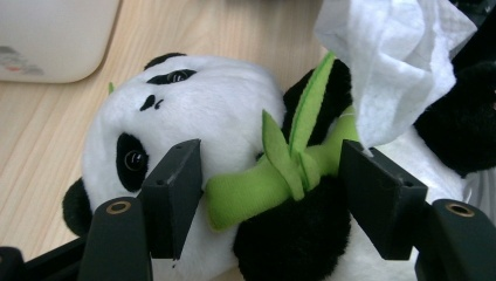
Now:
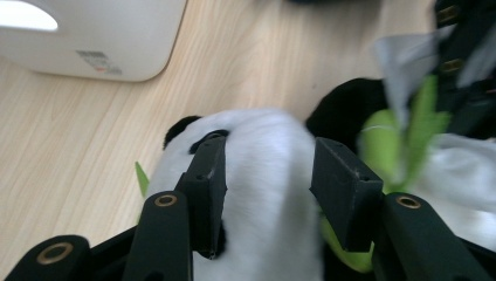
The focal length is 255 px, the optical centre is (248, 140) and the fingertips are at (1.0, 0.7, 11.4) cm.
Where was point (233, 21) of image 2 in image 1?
[176, 14]
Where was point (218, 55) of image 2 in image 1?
[161, 50]
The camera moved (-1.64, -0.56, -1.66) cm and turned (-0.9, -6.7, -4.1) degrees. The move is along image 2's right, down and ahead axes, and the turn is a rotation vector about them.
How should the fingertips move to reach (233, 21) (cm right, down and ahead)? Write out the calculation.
Same point in image 1: (176, 14)
Lens distortion: small
Corrected for the turn = (176, 14) rotated by (0.9, 6.7, 4.1) degrees = (216, 8)
Parallax in x = 216 - 233 = -17 px
Pixels from centre = 216 - 248 = -32 px
Depth = (focal length * move right - pixels from centre * move ahead) / parallax = (255 * (-1.64) - (-32) * (-1.66)) / (-17) = (-418.2 - 53.12) / (-17) = -471.32 / (-17) = 27.7 cm
Right of the camera = (x - centre x) * depth / focal length = (233 - 248) * 27.7 / 255 = -1.6 cm
Down from the camera = (y - centre y) * depth / focal length = (21 - 140) * 27.7 / 255 = -12.9 cm
Offset = (right, down, depth) - fingertips = (-1.6, -12.9, 27.7) - (1.0, 0.7, 11.4) = (-2.6, -13.6, 16.3) cm
Would the fingertips close on that exact spot? no
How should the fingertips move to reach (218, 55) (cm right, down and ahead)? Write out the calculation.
Same point in image 1: (161, 50)
Lens distortion: small
Corrected for the turn = (161, 50) rotated by (0.9, 6.7, 4.1) degrees = (199, 44)
Parallax in x = 199 - 218 = -19 px
Pixels from centre = 199 - 248 = -49 px
Depth = (focal length * move right - pixels from centre * move ahead) / parallax = (255 * (-1.64) - (-49) * (-1.66)) / (-19) = (-418.2 - 81.34) / (-19) = -499.54 / (-19) = 26.3 cm
Right of the camera = (x - centre x) * depth / focal length = (218 - 248) * 26.3 / 255 = -3.1 cm
Down from the camera = (y - centre y) * depth / focal length = (55 - 140) * 26.3 / 255 = -8.8 cm
Offset = (right, down, depth) - fingertips = (-3.1, -8.8, 26.3) - (1.0, 0.7, 11.4) = (-4.1, -9.5, 14.9) cm
Would the fingertips close on that exact spot? no
